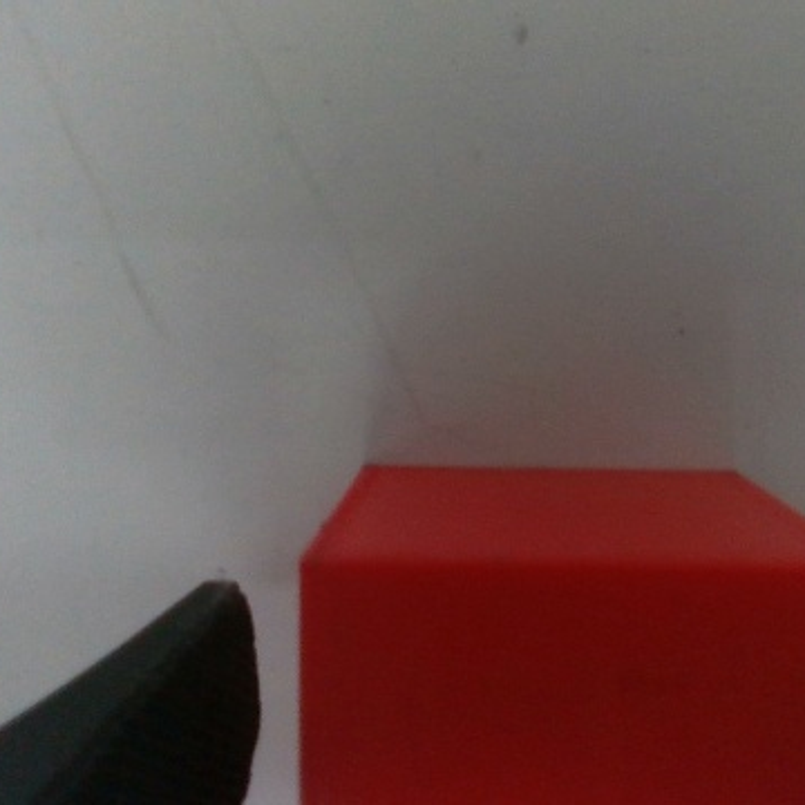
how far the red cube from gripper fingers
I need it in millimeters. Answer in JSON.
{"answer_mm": 25}

